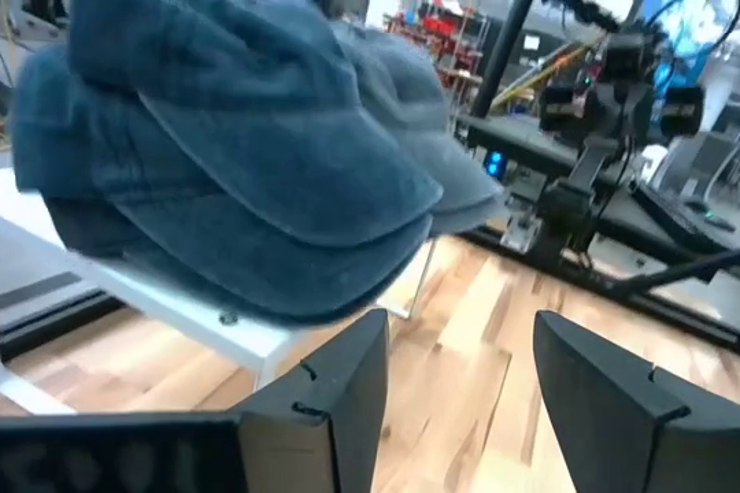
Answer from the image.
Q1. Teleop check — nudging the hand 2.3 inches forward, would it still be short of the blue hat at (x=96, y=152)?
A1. yes

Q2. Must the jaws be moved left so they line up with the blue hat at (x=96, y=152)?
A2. yes

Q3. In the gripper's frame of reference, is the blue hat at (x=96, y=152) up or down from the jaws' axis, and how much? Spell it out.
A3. one inch up

